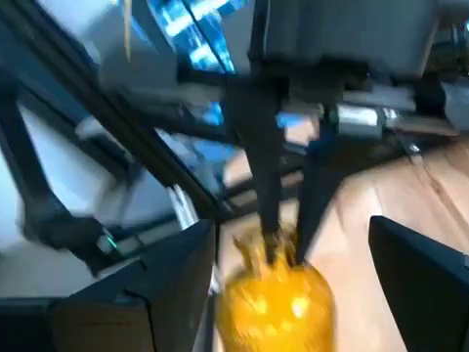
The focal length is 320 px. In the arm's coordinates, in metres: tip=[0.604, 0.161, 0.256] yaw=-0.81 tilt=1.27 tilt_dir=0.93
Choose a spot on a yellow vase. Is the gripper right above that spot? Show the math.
Yellow vase: pixel (275, 317)
Going straight down, the gripper lands: below the image
Offset right in the image ≈ -0.033 m
Offset up in the image ≈ -0.001 m
Image right, in the arm's axes = (cos(yaw), sin(yaw)) = (cos(-0.81), sin(-0.81)) = (0.689, -0.724)
Image up, in the arm's axes = (-sin(yaw), cos(yaw)) = (0.724, 0.689)
Move = offset right × image right + offset up × image up = -0.033 × (0.689, -0.724) + (-0.001) × (0.724, 0.689) = (-0.023, 0.023) m
Target = tip + move = (0.604, 0.161) + (-0.023, 0.023) = (0.581, 0.184) m
Length of the move = √((-0.023)² + 0.023²) = 0.033 m
Lined up (within 0.02 m)? 0.033 ≥ 0.02, so no
